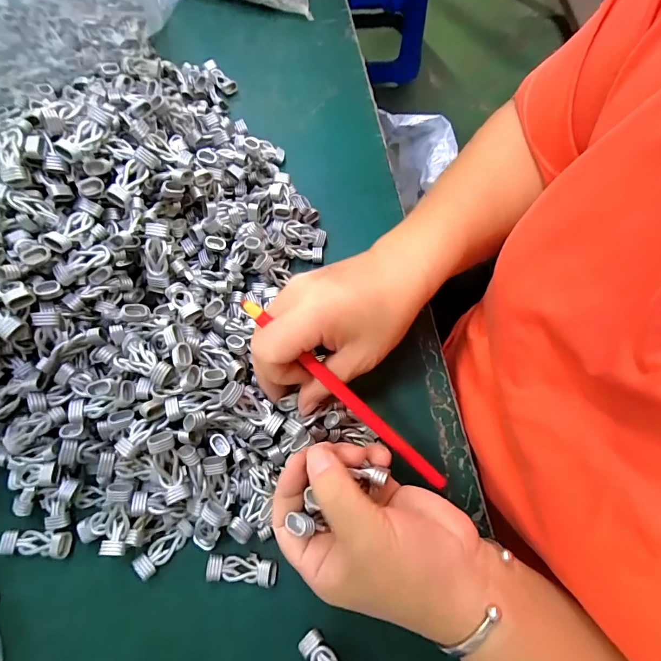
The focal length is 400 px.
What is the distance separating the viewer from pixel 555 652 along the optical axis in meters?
0.174

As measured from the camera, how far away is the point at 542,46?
136.2 centimetres

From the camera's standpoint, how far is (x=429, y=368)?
313 mm

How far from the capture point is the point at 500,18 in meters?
1.336

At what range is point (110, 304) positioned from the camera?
0.289 metres

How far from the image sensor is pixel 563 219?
0.207m

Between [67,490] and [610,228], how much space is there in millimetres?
344

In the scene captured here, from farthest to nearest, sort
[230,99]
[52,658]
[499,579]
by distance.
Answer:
[230,99]
[52,658]
[499,579]

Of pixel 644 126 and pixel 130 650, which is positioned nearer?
pixel 644 126

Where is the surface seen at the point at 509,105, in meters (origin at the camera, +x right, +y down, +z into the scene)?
(0.135, -0.171, 0.306)

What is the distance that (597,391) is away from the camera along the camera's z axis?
19.0 cm

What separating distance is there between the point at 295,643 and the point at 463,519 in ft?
0.446

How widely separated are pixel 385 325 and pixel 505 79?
1.413 metres

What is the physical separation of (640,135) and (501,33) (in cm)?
153.9

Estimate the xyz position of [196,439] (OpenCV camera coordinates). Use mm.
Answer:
(-87, 71, 258)

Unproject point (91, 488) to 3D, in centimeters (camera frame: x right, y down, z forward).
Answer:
(-16.7, 11.1, 27.7)

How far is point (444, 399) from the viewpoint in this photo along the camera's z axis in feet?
0.995

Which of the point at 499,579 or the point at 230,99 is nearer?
the point at 499,579

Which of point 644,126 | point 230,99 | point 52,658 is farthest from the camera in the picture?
point 230,99

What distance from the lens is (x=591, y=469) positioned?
7.27 inches

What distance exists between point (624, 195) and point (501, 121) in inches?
6.16

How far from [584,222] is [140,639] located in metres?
0.352

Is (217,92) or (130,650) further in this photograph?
(217,92)
